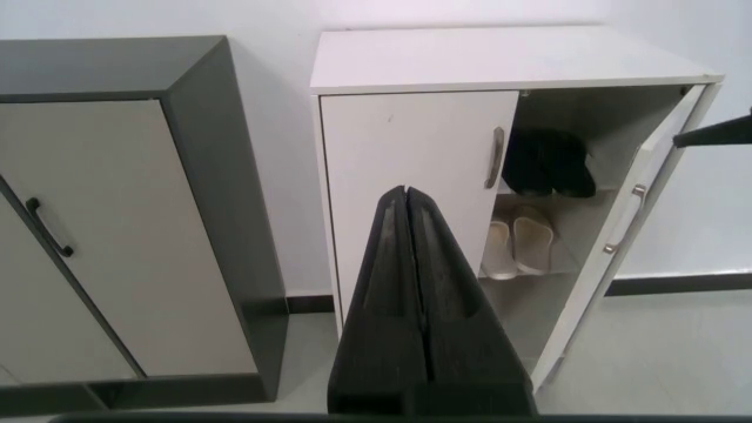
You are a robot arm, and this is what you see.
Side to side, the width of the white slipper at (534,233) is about 83 mm.
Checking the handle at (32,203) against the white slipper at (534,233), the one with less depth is the handle.
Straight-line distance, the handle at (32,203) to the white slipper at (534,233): 871 mm.
